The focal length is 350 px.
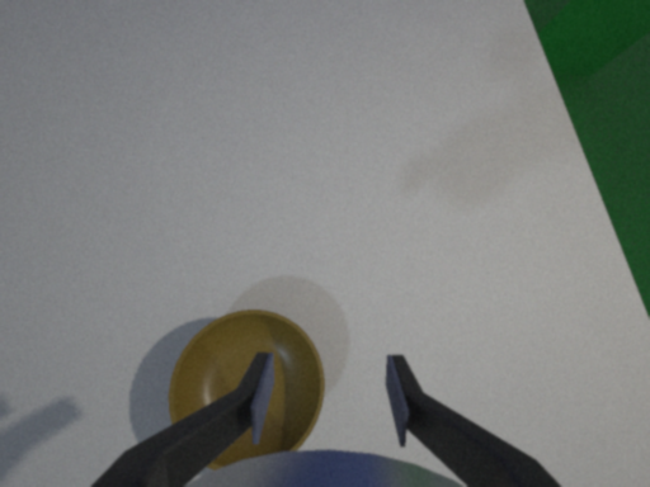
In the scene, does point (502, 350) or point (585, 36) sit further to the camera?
point (585, 36)

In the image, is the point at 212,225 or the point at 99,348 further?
the point at 212,225

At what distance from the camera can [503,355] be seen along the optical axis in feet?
1.015

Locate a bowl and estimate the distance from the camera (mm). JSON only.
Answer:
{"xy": [227, 363], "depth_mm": 240}

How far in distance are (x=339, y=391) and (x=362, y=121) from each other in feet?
0.817

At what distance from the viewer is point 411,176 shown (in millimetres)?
341

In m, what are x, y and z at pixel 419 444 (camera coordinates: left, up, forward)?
(-0.072, -0.154, 0.265)

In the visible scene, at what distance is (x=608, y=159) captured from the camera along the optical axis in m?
1.869

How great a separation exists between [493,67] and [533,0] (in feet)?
7.848

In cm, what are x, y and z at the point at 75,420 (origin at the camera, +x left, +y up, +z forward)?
(15.1, -10.7, 21.0)

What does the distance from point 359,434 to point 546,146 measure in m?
0.384

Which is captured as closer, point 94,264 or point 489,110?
point 94,264

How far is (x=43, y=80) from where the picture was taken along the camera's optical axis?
0.874 ft

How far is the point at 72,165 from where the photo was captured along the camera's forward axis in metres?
0.254

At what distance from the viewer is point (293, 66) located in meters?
0.340

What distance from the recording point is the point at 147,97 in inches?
11.29

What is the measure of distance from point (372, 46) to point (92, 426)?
1.369 ft

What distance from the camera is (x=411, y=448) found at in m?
0.262
